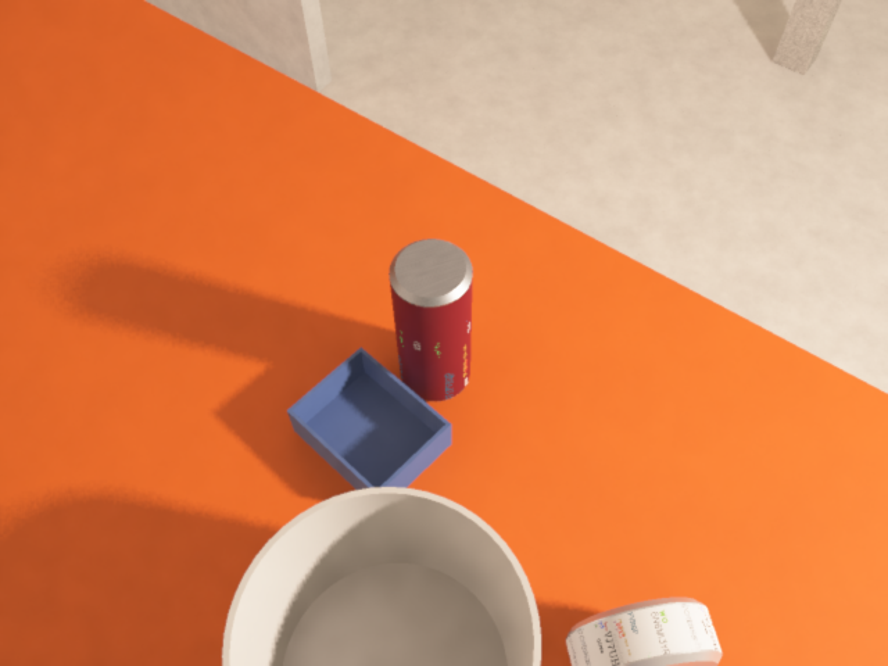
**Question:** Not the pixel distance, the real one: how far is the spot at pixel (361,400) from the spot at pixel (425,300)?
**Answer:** about 5.5in

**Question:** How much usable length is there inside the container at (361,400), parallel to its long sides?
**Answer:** about 3.4in

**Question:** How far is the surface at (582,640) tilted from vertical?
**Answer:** about 28 deg

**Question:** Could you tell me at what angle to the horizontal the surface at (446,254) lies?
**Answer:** about 0 deg

